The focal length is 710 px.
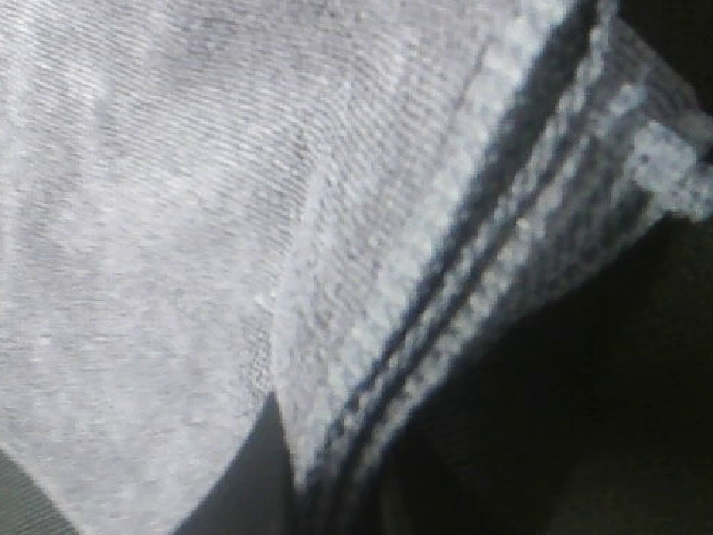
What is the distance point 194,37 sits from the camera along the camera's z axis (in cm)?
13.8

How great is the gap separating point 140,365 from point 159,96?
0.209ft

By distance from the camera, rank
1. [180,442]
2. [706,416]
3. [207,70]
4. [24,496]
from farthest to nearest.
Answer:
[24,496]
[180,442]
[207,70]
[706,416]

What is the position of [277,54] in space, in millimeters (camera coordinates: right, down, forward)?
(-15, -40, 130)

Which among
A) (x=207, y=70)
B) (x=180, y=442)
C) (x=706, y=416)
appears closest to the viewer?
(x=706, y=416)

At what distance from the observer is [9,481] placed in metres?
0.247

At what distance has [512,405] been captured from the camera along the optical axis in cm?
12.6

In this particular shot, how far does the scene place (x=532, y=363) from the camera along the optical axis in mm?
123

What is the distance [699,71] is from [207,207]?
91 mm

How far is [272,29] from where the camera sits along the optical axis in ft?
0.425

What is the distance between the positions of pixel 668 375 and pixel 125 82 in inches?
4.70

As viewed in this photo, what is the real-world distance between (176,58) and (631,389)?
105mm

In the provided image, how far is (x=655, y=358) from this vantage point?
0.115m

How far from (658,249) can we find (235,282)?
0.080m

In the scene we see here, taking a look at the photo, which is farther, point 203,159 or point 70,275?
point 70,275

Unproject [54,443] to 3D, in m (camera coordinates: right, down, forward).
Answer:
(-0.081, 0.047, 0.187)

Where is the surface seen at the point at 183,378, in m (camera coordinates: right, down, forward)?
(-0.040, 0.025, 0.161)

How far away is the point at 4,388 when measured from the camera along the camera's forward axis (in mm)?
195

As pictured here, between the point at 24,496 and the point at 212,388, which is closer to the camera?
the point at 212,388

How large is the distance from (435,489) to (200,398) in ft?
0.282

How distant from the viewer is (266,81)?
13.3 centimetres

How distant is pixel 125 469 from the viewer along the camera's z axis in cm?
17.4

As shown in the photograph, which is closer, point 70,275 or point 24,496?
point 70,275
